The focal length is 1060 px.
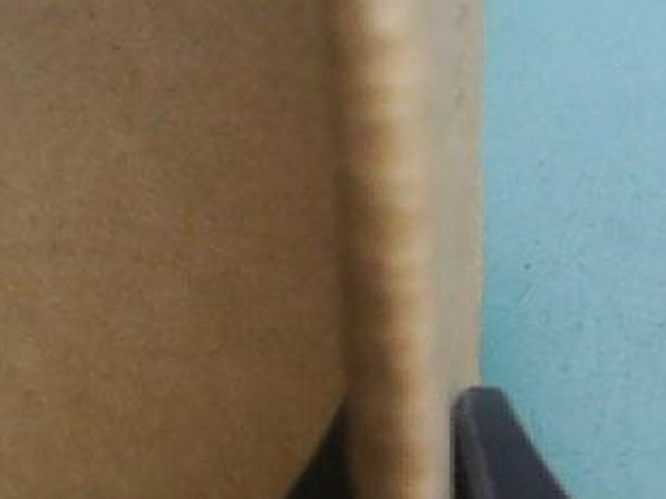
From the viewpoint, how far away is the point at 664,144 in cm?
38.5

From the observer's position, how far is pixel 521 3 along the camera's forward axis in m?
0.41

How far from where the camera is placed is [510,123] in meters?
0.40

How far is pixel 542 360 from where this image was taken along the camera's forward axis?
0.37m

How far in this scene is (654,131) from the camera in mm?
387

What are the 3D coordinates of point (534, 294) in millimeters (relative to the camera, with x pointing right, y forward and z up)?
(73, 378, -16)

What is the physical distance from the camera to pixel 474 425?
0.11 metres

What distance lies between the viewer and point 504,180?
39.0 centimetres

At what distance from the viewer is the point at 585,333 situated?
0.37 metres

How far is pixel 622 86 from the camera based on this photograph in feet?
1.29

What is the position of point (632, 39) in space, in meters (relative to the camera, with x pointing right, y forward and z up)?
(0.115, 0.398, 0.081)
